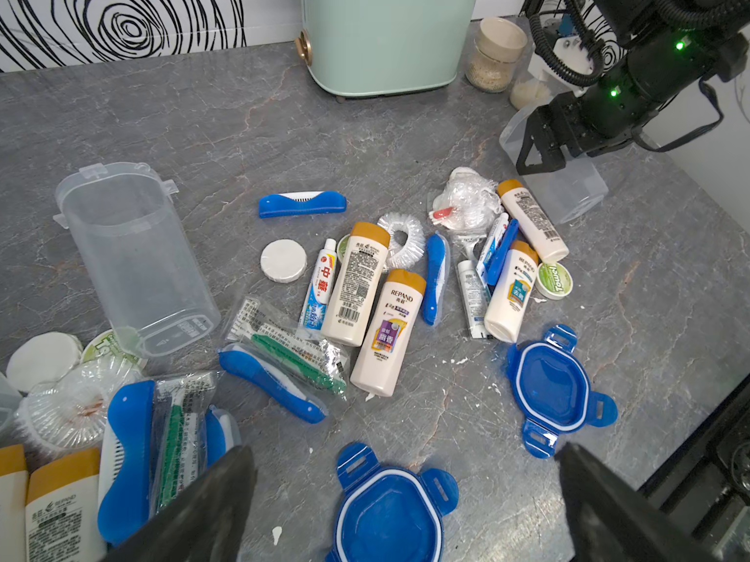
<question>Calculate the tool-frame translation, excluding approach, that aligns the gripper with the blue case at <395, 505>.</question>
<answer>It's 0.007 m left and 0.191 m down.</answer>
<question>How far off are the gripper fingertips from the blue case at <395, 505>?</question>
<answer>It's 0.213 m.</answer>
